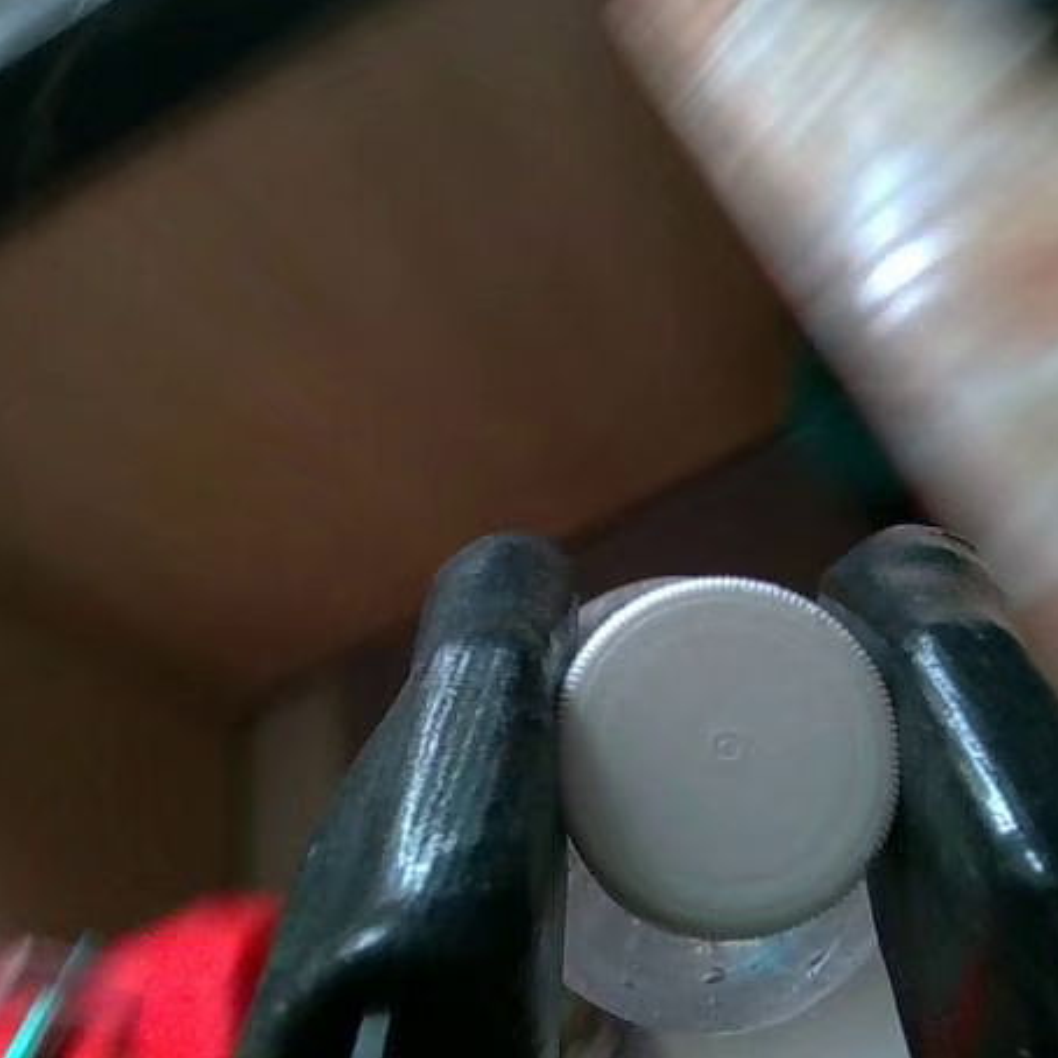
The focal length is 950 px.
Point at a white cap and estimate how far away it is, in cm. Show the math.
Position in the image: (730, 774)
Edges: (729, 579), (729, 935)
Apparent size = 935 - 579 = 356 px
Physical size: about 2.8 cm
Depth = focal length * physical size / apparent size = 950 * 2.8 / 356 = 7.5 cm
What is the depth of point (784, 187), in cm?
36.1
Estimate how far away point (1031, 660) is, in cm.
7.3
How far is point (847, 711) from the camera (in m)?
0.075
